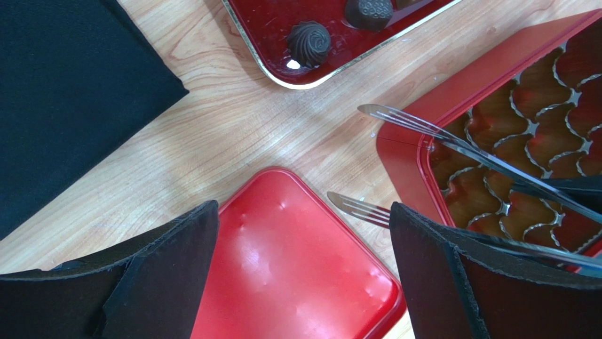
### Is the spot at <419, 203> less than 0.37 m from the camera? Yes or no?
Yes.

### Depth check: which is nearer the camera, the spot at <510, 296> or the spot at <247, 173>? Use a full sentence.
Comparing the spot at <510, 296> and the spot at <247, 173>, the smaller distance from the camera belongs to the spot at <510, 296>.

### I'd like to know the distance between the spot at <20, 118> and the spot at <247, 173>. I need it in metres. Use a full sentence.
The segment joining the spot at <20, 118> and the spot at <247, 173> has a length of 0.130 m.

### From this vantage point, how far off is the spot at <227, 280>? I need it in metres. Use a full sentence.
The camera is separated from the spot at <227, 280> by 0.230 m.

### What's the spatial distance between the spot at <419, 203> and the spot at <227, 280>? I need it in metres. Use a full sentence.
Measured in 3D, the distance from the spot at <419, 203> to the spot at <227, 280> is 0.155 m.

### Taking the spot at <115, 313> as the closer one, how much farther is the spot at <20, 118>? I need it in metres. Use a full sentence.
The difference in camera distance, the spot at <20, 118> minus the spot at <115, 313>, is 0.098 m.

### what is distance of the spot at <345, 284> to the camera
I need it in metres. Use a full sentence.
Looking through the camera, the spot at <345, 284> is about 0.261 m away.

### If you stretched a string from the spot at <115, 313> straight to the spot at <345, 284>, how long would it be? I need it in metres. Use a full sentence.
A straight line from the spot at <115, 313> to the spot at <345, 284> would be 0.217 m long.

